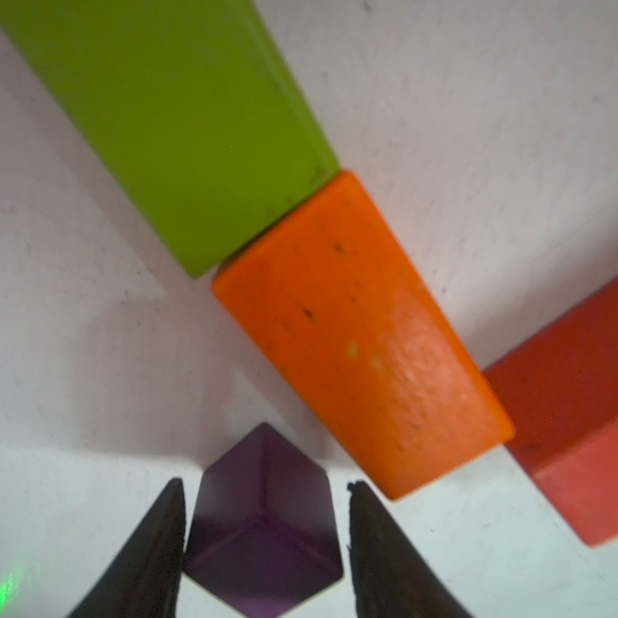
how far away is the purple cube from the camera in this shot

0.079 m

